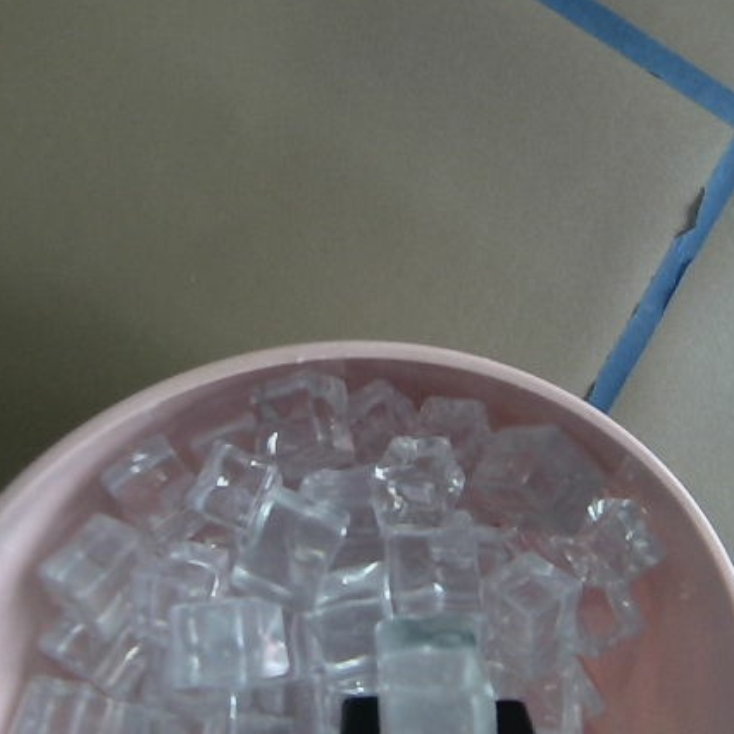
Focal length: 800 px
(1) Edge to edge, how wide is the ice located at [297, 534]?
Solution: 2.2 centimeters
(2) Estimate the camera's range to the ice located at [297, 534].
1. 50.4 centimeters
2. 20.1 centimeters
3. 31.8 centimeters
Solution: 2. 20.1 centimeters
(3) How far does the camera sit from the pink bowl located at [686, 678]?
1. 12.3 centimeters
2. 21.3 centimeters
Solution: 2. 21.3 centimeters
